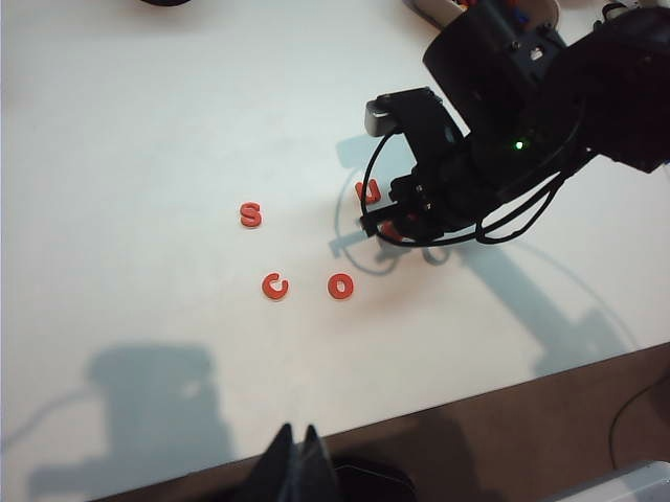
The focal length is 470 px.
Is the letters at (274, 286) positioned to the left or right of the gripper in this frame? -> left
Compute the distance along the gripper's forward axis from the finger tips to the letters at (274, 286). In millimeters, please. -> 307 millimeters
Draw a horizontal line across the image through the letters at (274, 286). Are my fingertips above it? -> no
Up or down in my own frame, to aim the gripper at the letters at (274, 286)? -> down
